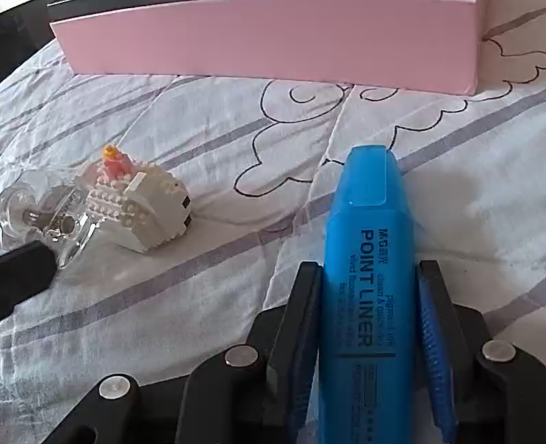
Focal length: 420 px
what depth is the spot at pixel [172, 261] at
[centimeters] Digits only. 14.9
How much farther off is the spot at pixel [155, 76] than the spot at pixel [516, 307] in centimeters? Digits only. 14.2
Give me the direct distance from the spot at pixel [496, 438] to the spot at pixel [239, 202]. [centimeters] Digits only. 11.9
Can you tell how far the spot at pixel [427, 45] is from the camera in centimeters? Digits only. 15.4
